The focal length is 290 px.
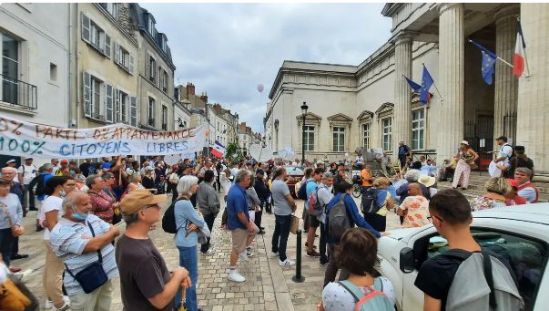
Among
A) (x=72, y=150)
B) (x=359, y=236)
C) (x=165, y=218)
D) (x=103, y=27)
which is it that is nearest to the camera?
(x=359, y=236)

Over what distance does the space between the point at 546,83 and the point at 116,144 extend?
36.8 feet

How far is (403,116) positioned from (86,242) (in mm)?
16915

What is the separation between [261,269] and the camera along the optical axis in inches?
208

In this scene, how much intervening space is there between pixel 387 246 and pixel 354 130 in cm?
2712

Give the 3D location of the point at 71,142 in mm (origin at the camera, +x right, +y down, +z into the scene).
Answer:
(-3318, -208, 4723)

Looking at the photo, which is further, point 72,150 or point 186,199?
point 72,150

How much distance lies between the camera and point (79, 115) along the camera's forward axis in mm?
13172

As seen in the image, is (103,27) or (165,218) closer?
(165,218)

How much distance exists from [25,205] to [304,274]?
9211 millimetres

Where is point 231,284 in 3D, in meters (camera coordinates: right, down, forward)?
(-0.69, 2.08, 4.68)

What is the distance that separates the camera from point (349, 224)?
401 centimetres

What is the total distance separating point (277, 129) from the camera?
34.1 meters

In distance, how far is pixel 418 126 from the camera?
19.3 m

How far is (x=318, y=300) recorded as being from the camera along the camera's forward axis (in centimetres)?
416

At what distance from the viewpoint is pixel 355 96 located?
2950 centimetres

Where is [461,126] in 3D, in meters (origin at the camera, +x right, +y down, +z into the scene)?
(7.86, -1.23, 12.16)

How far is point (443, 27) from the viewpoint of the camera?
40.9 ft

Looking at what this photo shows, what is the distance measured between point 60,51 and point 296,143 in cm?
2000

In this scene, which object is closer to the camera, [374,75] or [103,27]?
[103,27]

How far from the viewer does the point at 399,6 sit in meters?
16.3

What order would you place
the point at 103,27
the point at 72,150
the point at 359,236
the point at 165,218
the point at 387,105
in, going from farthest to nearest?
the point at 387,105, the point at 103,27, the point at 72,150, the point at 165,218, the point at 359,236

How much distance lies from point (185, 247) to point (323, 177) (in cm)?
299
